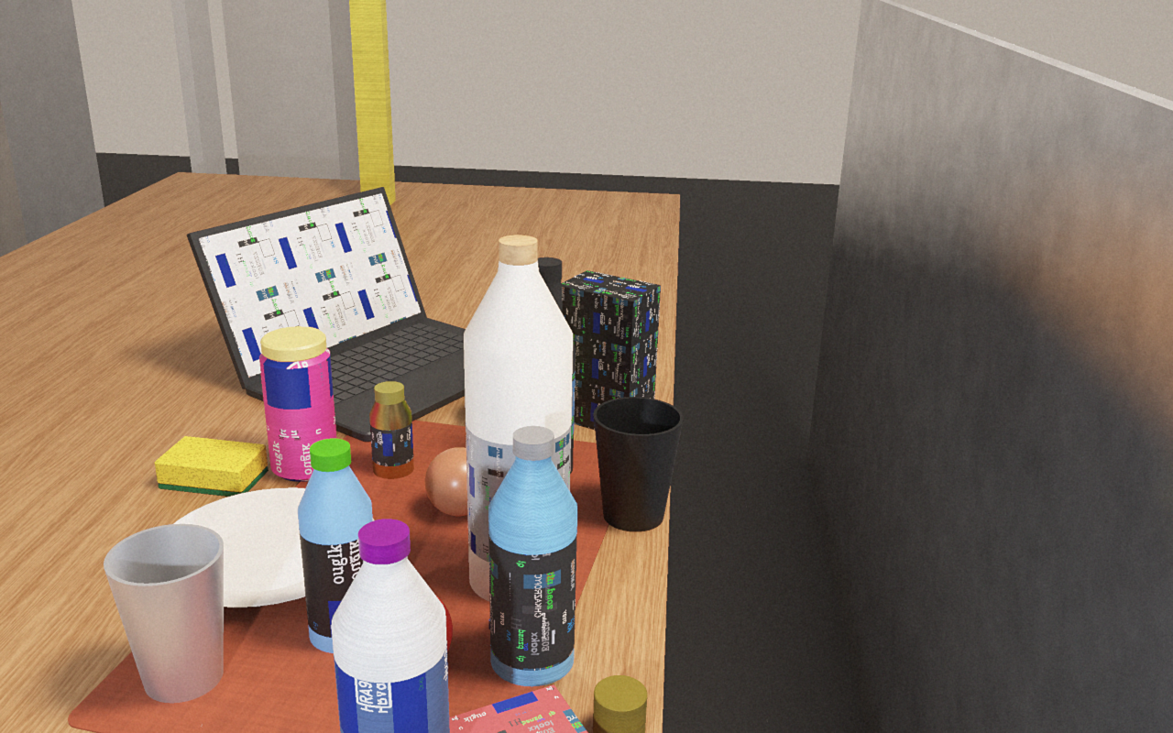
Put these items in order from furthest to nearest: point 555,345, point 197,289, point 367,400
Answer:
point 197,289
point 367,400
point 555,345

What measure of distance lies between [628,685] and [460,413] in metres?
0.551

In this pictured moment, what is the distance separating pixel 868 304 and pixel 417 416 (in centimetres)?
96.8

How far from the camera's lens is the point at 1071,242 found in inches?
36.80

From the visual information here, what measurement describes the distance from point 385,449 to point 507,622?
1.139 ft

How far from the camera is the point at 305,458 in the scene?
106.6 cm

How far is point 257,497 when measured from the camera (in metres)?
1.019

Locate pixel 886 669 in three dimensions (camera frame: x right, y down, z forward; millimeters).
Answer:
(449, 453, 1561)

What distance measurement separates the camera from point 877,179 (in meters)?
1.848

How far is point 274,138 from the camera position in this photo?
371.6cm

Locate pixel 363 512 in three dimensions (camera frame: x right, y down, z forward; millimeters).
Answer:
(-171, 112, 799)

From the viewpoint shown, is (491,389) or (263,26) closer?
(491,389)

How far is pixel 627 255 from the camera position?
6.106ft

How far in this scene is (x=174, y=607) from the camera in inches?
28.87

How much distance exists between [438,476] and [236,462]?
220 mm

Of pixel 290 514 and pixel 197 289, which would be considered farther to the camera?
pixel 197 289

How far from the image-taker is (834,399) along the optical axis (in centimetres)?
217.5
